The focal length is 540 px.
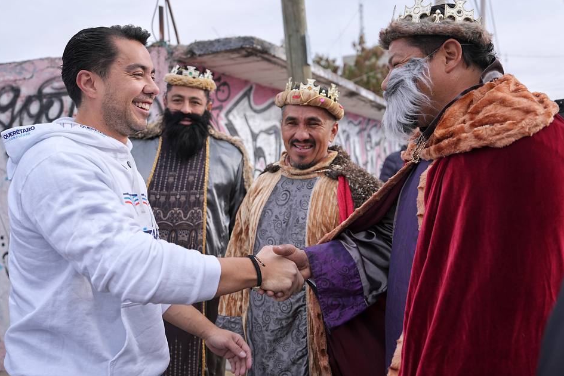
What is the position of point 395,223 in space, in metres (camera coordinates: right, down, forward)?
(0.52, 0.16, 2.47)

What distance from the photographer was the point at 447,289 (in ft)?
5.52

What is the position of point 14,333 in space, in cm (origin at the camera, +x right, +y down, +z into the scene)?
(-91, 50, 185)

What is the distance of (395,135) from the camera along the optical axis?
95.4 inches

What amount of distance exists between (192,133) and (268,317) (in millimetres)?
1580

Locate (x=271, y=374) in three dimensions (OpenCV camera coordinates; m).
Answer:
(-0.07, 1.15, 3.38)

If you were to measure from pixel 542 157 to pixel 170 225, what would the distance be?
2.90 meters

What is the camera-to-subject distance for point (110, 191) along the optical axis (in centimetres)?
179

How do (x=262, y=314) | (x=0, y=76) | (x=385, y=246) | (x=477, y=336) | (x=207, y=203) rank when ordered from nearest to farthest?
(x=477, y=336)
(x=385, y=246)
(x=262, y=314)
(x=207, y=203)
(x=0, y=76)

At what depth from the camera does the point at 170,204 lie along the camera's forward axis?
4.09m

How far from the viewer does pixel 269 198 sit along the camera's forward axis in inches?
145

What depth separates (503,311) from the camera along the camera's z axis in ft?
5.38

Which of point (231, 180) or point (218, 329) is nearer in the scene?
point (218, 329)

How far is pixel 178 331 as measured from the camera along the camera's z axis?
12.8 ft

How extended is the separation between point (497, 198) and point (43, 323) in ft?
5.02

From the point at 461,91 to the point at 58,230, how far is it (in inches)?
64.8

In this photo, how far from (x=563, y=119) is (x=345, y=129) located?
966cm

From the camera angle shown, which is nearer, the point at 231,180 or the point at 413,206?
the point at 413,206

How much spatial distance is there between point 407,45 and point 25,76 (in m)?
4.84

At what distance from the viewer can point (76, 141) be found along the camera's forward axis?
6.25 feet

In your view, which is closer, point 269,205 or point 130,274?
point 130,274

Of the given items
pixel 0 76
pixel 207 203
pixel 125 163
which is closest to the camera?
pixel 125 163

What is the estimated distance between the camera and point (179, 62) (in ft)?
18.4
